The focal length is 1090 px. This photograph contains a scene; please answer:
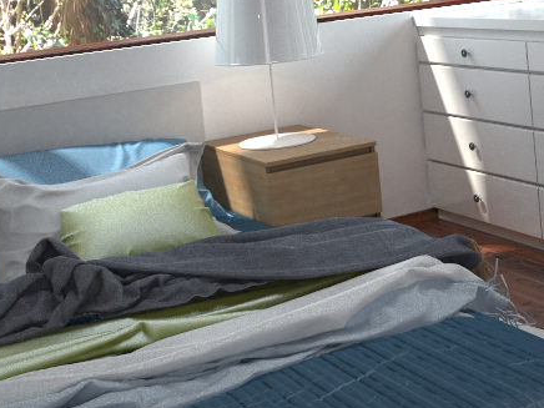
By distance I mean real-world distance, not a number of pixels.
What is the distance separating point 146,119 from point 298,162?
2.22ft

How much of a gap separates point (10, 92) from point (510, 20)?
1817 mm

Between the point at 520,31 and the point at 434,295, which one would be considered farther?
the point at 520,31

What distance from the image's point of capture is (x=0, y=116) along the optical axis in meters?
3.87

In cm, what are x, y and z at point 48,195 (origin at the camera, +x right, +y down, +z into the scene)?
(-67, -4, 343)

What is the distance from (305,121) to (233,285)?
1.73 meters

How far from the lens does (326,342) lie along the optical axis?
2.54 meters

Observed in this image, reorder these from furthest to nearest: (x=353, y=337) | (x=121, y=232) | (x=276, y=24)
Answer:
1. (x=276, y=24)
2. (x=121, y=232)
3. (x=353, y=337)

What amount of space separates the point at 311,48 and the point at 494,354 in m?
1.69

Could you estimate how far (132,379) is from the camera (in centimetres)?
243

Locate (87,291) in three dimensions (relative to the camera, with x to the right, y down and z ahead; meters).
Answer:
(-0.43, 0.20, 2.74)

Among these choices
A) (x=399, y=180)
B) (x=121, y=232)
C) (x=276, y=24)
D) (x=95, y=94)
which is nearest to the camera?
(x=121, y=232)

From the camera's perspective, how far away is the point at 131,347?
8.63 feet

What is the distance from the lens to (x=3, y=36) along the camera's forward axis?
4.00 m

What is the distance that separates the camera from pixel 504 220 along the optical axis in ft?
14.0

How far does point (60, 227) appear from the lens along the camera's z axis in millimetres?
3365

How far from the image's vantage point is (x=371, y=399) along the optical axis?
2.28m

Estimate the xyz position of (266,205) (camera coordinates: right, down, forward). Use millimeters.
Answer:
(-17, 0, 3736)

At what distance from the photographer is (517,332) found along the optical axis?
2544mm

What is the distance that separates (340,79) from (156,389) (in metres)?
2.30

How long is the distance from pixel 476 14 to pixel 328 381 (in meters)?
2.35

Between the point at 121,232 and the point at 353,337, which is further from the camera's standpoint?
the point at 121,232
